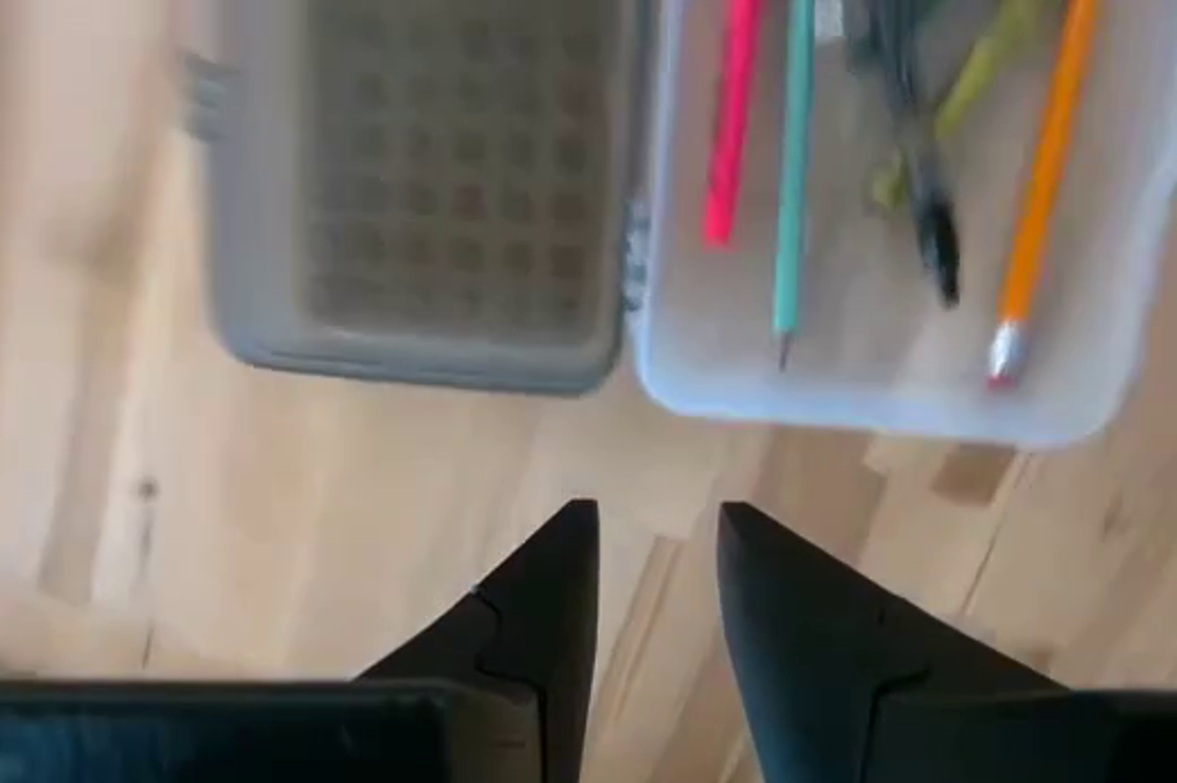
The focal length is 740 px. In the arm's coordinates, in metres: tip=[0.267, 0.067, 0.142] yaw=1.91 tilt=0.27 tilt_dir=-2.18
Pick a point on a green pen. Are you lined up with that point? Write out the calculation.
Green pen: at (793, 157)
Spot straight below the gripper: (700, 416)
Gap right in the image ≈ 0.027 m
Gap up in the image ≈ 0.080 m
Image right, in the arm's axes = (cos(yaw), sin(yaw)) = (cos(1.91), sin(1.91)) = (-0.333, 0.943)
Image up, in the arm's axes = (-sin(yaw), cos(yaw)) = (-0.943, -0.333)
Move = gap right × image right + gap up × image up = 0.027 × (-0.333, 0.943) + 0.080 × (-0.943, -0.333) = (-0.084, -0.001) m
Target = tip + move = (0.267, 0.067) + (-0.084, -0.001) = (0.183, 0.066) m
Length of the move = √((-0.084)² + (-0.001)²) = 0.084 m
Lined up (within 0.02 m)? 0.084 ≥ 0.02, so no
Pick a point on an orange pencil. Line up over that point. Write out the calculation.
Orange pencil: at (1040, 184)
Spot straight below the gripper: (700, 416)
Gap right in the image ≈ 0.098 m
Gap up in the image ≈ 0.070 m
Image right, in the arm's axes = (cos(yaw), sin(yaw)) = (cos(1.91), sin(1.91)) = (-0.333, 0.943)
Image up, in the arm's axes = (-sin(yaw), cos(yaw)) = (-0.943, -0.333)
Move = gap right × image right + gap up × image up = 0.098 × (-0.333, 0.943) + 0.070 × (-0.943, -0.333) = (-0.099, 0.069) m
Target = tip + move = (0.267, 0.067) + (-0.099, 0.069) = (0.168, 0.136) m
Length of the move = √((-0.099)² + 0.069²) = 0.121 m
Already lined up (within 0.02 m)? 0.121 ≥ 0.02, so no
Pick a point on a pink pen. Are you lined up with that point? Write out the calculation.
Pink pen: at (729, 114)
Spot straight below the gripper: (700, 416)
Gap right in the image ≈ 0.008 m
Gap up in the image ≈ 0.093 m
Image right, in the arm's axes = (cos(yaw), sin(yaw)) = (cos(1.91), sin(1.91)) = (-0.333, 0.943)
Image up, in the arm's axes = (-sin(yaw), cos(yaw)) = (-0.943, -0.333)
Move = gap right × image right + gap up × image up = 0.008 × (-0.333, 0.943) + 0.093 × (-0.943, -0.333) = (-0.090, -0.023) m
Target = tip + move = (0.267, 0.067) + (-0.090, -0.023) = (0.177, 0.044) m
Length of the move = √((-0.090)² + (-0.023)²) = 0.093 m
Lined up (within 0.02 m)? 0.093 ≥ 0.02, so no
